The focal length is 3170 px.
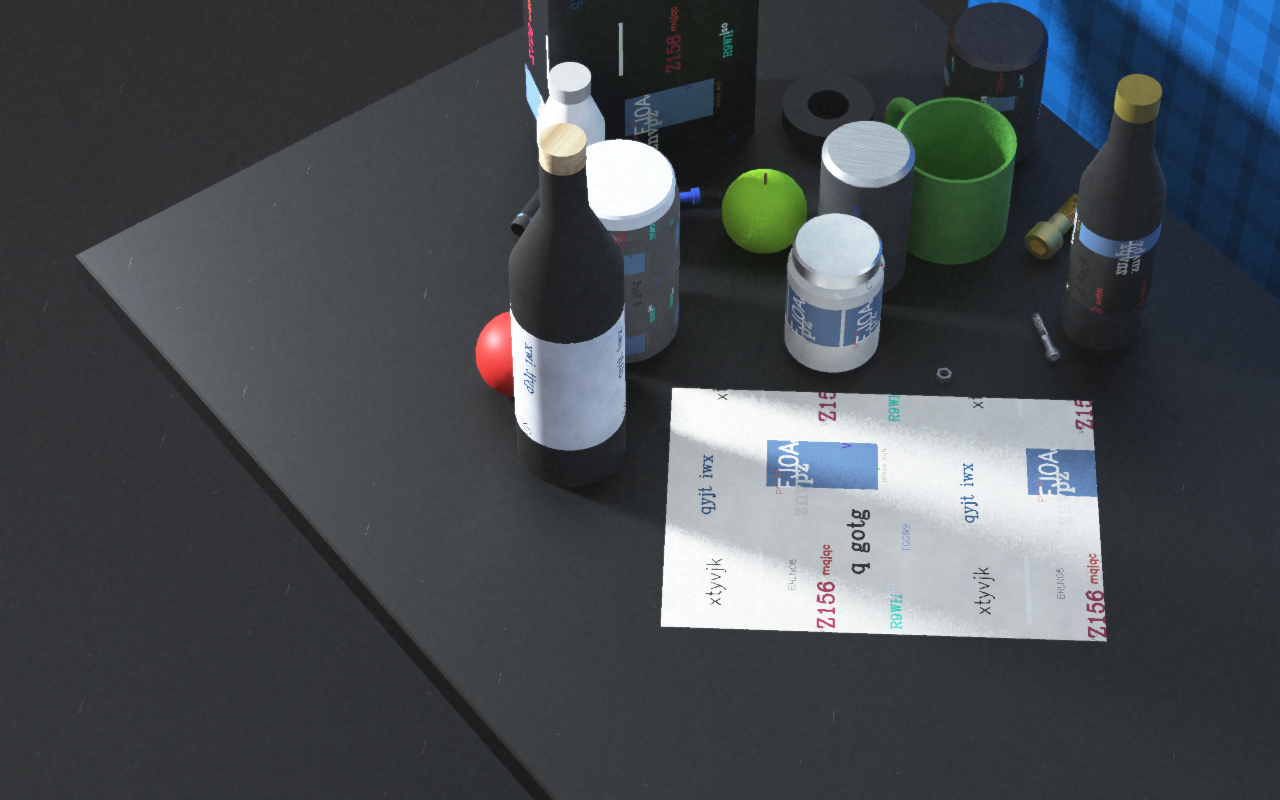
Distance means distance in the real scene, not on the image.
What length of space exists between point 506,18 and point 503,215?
1.438 metres

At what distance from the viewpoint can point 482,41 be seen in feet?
12.275

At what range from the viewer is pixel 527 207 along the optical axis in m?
2.351

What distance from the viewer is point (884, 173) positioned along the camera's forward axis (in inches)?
87.50

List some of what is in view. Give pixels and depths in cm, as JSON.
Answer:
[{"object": "bottle", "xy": [567, 326], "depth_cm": 207.0}]

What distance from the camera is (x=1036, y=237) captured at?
2320mm

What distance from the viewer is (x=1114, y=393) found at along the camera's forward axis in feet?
7.386

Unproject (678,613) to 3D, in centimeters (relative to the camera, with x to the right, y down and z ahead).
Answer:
(2.6, 14.3, 212.6)

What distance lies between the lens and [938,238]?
231.3 centimetres

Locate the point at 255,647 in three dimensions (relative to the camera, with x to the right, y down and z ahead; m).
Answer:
(-0.385, 0.248, 3.172)

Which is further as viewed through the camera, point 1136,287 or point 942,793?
point 1136,287

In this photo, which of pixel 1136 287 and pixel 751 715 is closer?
pixel 751 715

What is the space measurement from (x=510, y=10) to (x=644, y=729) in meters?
1.847

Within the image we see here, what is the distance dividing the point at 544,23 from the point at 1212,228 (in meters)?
0.749

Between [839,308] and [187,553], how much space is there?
48.24 inches

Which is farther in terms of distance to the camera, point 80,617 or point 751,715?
point 80,617

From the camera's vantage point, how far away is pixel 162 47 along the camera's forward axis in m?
3.736

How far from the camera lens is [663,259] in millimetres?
2199
